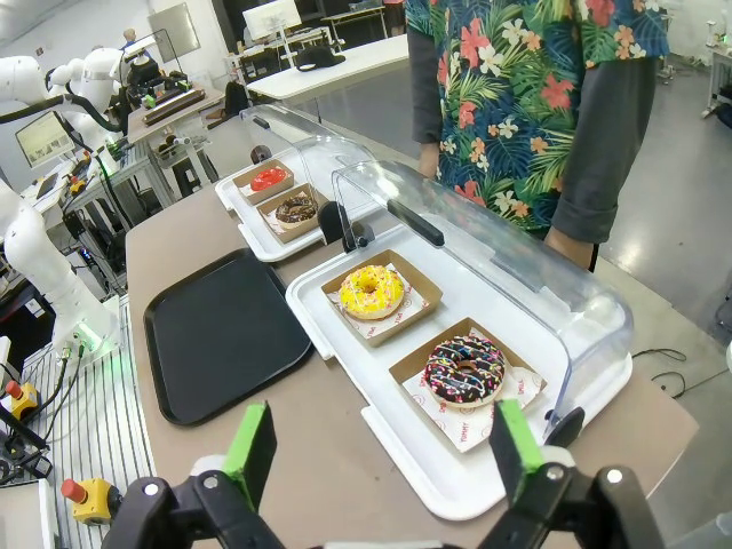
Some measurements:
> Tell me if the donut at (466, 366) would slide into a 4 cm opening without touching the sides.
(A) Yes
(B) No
(B)
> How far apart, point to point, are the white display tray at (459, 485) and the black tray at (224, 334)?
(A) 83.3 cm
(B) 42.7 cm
(B)
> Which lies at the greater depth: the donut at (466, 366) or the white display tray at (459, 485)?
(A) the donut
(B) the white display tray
(A)
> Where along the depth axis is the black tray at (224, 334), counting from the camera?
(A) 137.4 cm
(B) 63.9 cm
(B)
